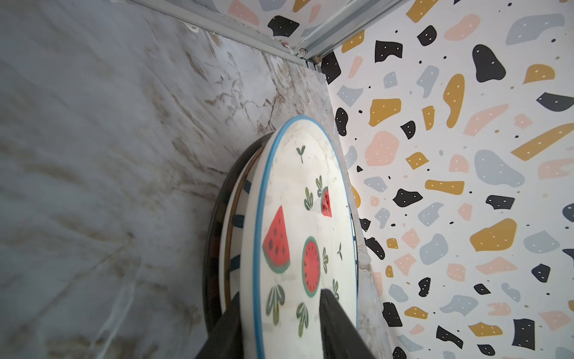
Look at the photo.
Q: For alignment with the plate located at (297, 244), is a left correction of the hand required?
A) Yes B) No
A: B
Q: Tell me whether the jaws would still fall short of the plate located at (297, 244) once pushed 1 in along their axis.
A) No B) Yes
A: B
